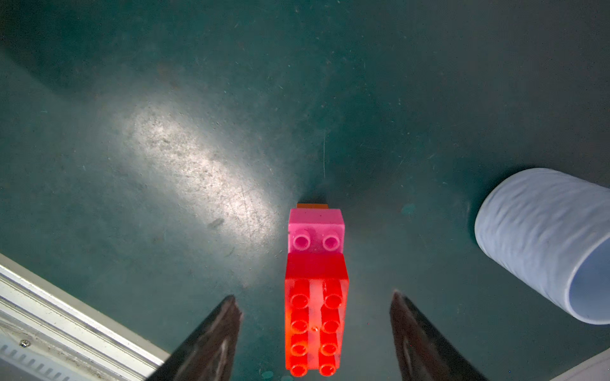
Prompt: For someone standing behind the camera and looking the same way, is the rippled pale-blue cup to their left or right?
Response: right

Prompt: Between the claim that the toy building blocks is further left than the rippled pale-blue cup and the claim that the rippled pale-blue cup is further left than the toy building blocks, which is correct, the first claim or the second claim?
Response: the first claim

